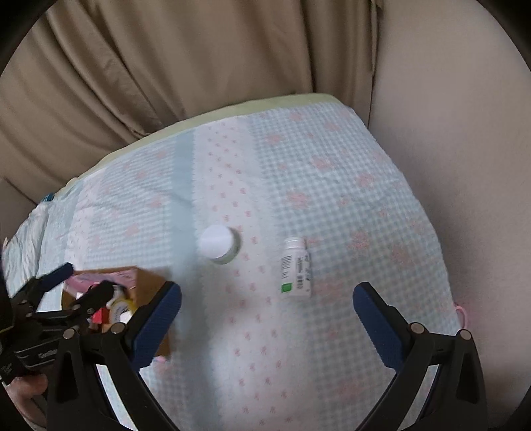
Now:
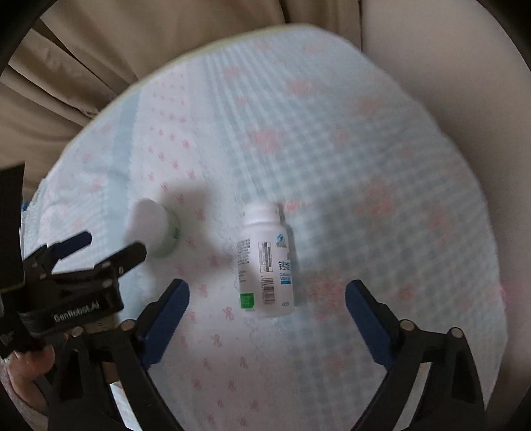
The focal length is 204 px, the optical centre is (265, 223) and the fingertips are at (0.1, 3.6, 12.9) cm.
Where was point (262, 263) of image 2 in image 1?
[297, 268]
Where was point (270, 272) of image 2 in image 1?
[301, 272]
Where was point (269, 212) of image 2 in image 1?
[301, 242]
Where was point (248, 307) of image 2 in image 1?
[287, 290]
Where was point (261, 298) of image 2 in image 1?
[296, 285]
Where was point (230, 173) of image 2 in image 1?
[275, 217]
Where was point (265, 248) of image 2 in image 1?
[299, 260]
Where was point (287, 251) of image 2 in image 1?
[309, 264]
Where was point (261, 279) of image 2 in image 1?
[296, 276]
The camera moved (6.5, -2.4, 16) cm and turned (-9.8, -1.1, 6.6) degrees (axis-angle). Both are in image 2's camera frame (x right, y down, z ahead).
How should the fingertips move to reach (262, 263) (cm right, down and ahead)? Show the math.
In image 1: (297, 268)
Lens distortion: small
Without the rotation = (297, 268) rotated by (9.8, 1.1, -6.6) degrees = (303, 228)
Disparity in x = 303 - 262 = 41 px
Pixels from centre = 303 - 265 = 38 px
Depth = (focal length * move right - pixels from centre * move ahead) / disparity = (204 * 6.5 - 38 * 16) / 41 = (1326 - 608) / 41 = 718 / 41 = 17.5 cm
Right of the camera = (x - centre x) * depth / focal length = (262 - 265) * 17.5 / 204 = -0.3 cm
Down from the camera = (y - centre y) * depth / focal length = (263 - 223) * 17.5 / 204 = 3.4 cm
Offset = (right, down, depth) - fingertips = (-0.3, 3.4, 17.5) - (0.1, 3.6, 12.9) = (-0.4, -0.2, 4.6) cm
Between the fingers? no
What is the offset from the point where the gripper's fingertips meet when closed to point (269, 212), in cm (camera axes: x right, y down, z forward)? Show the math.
In image 1: (301, 242)
Lens distortion: small
Without the rotation = (301, 242) rotated by (9.8, 1.1, -6.6) degrees = (305, 203)
Disparity in x = 305 - 269 = 36 px
Pixels from centre = 305 - 265 = 40 px
Depth = (focal length * move right - pixels from centre * move ahead) / disparity = (204 * 6.5 - 40 * 16) / 36 = (1326 - 640) / 36 = 686 / 36 = 19.1 cm
Right of the camera = (x - centre x) * depth / focal length = (269 - 265) * 19.1 / 204 = 0.4 cm
Down from the camera = (y - centre y) * depth / focal length = (212 - 223) * 19.1 / 204 = -1.0 cm
Offset = (right, down, depth) - fingertips = (0.4, -1.0, 19.1) - (0.1, 3.6, 12.9) = (0.3, -4.6, 6.2) cm
Between the fingers? no
